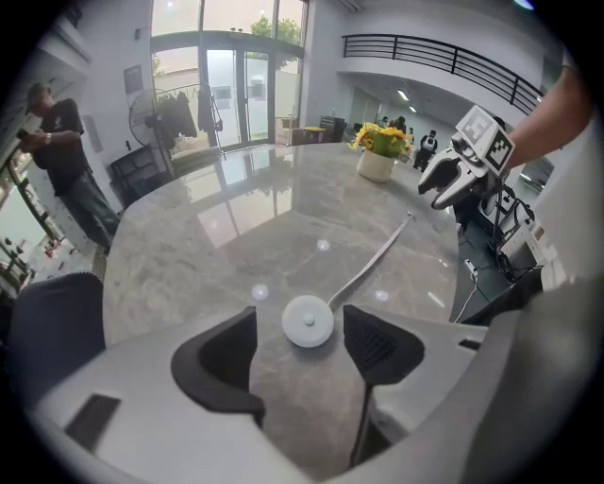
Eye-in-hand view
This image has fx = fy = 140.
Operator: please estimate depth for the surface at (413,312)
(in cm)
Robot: 13.9 centimetres
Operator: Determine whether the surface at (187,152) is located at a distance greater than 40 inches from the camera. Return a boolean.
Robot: True
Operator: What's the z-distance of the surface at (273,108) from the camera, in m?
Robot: 2.891 metres
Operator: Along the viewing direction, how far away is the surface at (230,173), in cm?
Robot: 34.3 centimetres
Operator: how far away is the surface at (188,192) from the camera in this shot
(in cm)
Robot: 27.8 centimetres
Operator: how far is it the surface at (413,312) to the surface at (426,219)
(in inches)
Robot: 10.4 inches
